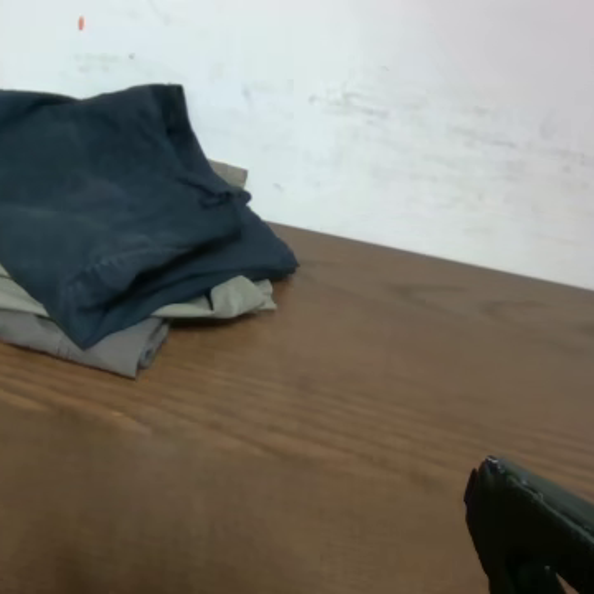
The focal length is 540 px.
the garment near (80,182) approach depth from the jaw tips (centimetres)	36.2
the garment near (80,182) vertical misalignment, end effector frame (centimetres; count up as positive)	-3.4
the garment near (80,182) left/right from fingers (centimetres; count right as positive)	-11.3
